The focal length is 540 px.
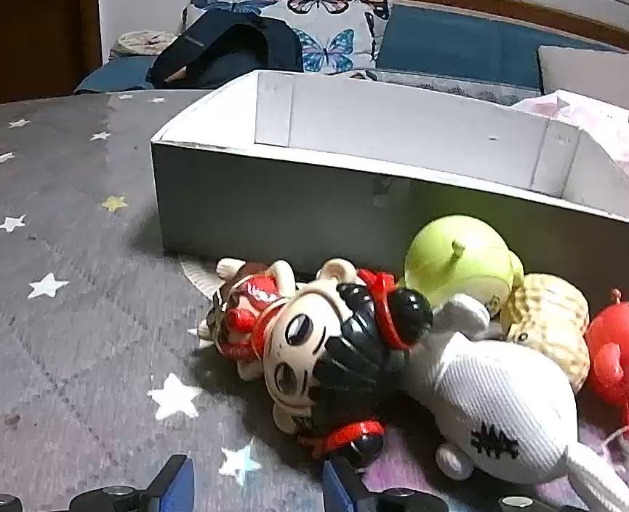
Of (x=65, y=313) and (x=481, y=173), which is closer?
(x=65, y=313)

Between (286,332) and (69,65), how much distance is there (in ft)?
7.666

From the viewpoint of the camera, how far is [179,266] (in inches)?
11.83

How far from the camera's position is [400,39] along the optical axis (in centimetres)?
184.9

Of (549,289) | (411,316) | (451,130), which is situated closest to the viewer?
(411,316)

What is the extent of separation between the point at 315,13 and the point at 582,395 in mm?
1624

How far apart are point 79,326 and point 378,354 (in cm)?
15.6

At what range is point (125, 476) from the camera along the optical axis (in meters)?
0.178

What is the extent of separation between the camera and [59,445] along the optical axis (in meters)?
0.186

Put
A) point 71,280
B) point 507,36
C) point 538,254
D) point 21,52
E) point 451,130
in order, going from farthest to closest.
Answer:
point 21,52 → point 507,36 → point 451,130 → point 71,280 → point 538,254

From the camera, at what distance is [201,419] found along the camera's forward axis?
0.677 feet

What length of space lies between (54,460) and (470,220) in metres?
0.198

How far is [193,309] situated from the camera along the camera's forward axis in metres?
0.267

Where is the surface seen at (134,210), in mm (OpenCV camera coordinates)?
(-123, -33, 358)

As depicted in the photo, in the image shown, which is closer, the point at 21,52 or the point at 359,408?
the point at 359,408

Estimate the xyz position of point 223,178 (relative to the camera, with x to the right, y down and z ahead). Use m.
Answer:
(-0.046, -0.041, 0.277)

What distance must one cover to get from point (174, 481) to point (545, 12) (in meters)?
2.633

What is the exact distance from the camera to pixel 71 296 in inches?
10.66

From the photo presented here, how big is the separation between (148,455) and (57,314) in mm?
108

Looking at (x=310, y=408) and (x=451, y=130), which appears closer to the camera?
(x=310, y=408)

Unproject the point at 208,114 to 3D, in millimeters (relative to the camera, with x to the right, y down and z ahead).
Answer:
(-69, -96, 350)

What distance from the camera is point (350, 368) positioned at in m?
0.175

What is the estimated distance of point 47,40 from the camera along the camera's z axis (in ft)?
6.647
